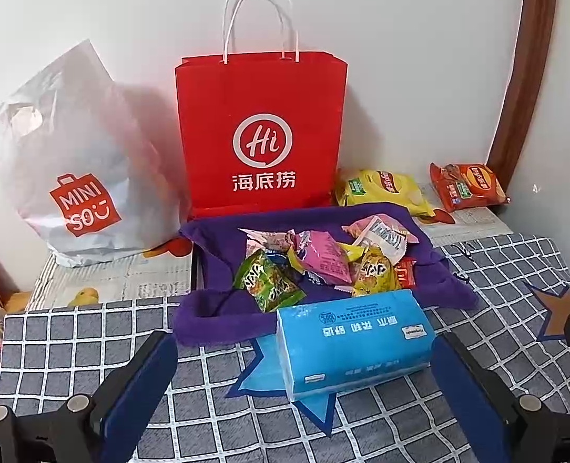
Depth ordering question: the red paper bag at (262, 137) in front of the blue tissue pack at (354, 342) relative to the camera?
no
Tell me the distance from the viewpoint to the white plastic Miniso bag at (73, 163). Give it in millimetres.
approx. 351 mm
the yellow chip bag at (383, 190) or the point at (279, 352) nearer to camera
the point at (279, 352)
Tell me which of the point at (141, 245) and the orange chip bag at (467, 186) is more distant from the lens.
the orange chip bag at (467, 186)
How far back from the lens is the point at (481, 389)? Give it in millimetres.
approx. 69 mm
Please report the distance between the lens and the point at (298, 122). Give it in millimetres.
approx. 439 mm
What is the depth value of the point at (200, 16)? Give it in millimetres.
approx. 398 mm
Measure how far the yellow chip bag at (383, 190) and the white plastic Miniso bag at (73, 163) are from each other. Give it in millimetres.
approx. 509 mm
